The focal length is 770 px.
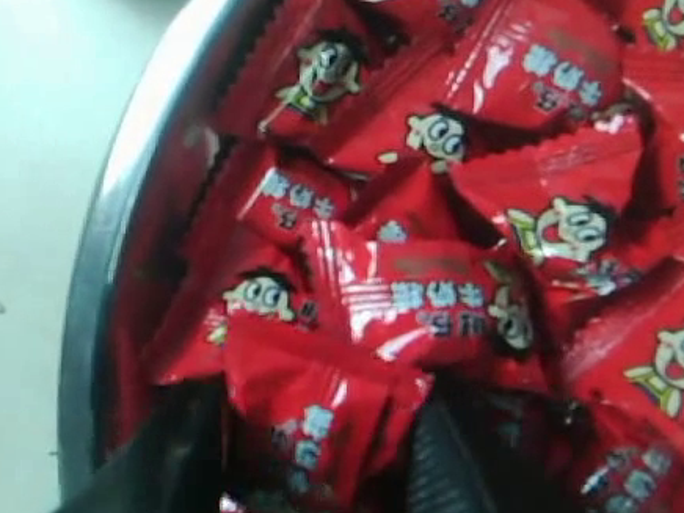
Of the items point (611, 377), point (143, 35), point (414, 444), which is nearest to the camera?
point (414, 444)

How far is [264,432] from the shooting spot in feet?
0.37

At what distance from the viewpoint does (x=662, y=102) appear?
0.12m

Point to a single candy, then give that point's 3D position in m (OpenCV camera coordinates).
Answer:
(319, 424), at (-0.003, 0.024, 0.113)

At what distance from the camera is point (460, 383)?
4.86 inches

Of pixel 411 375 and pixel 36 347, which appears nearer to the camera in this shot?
pixel 411 375

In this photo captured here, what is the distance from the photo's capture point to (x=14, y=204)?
173 millimetres

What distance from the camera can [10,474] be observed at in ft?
0.58

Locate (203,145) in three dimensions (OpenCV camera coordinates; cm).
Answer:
(-2.4, -1.9, 13.3)

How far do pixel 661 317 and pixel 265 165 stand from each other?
0.232 feet

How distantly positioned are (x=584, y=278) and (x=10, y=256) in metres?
0.12

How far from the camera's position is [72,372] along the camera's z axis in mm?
130

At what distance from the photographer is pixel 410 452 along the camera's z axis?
10.9 centimetres

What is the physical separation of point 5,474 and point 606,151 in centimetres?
14.6

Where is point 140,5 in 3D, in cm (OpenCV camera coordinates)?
(-4.3, -5.4, 16.3)

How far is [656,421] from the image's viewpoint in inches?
4.58

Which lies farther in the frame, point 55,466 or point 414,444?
point 55,466

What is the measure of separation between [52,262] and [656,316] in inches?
4.87
